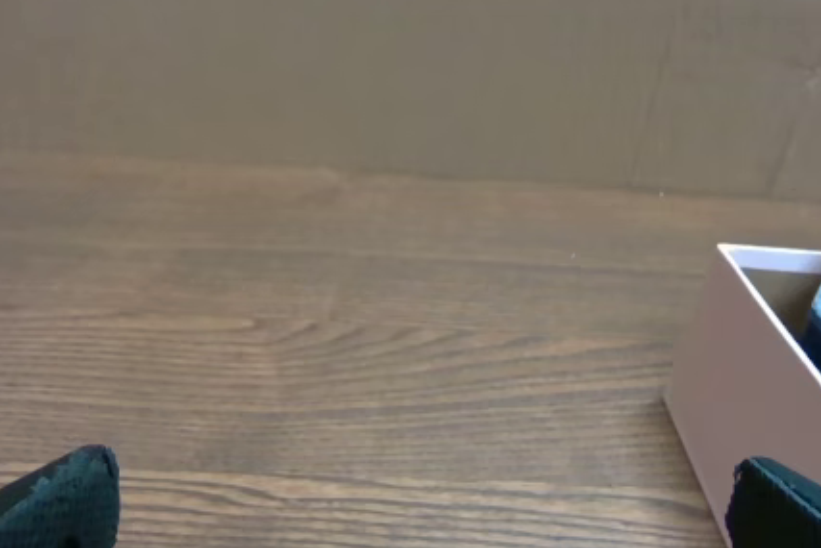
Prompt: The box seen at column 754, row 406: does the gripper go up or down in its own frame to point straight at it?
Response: Down.

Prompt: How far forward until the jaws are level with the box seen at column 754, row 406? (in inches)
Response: 5.3in.

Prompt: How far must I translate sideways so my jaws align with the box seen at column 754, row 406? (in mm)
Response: Right 136mm.

